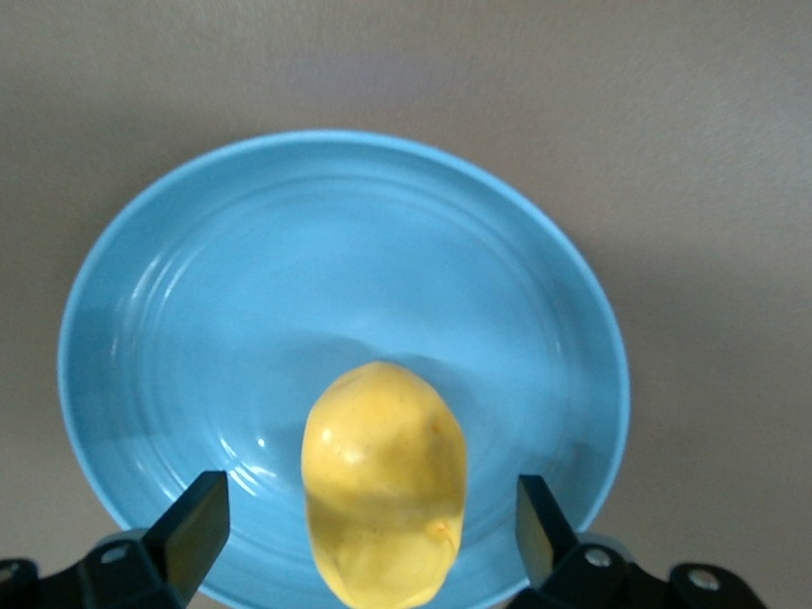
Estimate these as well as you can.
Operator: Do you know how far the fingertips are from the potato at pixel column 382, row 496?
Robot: roughly 0.025 metres
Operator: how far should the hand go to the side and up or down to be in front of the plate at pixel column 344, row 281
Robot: Correction is 0.012 metres to the left and 0.067 metres up.
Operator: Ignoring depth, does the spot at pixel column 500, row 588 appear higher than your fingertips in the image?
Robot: No.
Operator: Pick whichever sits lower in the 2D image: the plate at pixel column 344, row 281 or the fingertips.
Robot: In the 2D image, the fingertips appear lower than the plate at pixel column 344, row 281.
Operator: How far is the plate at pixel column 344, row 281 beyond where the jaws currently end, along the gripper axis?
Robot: Still 0.015 metres.
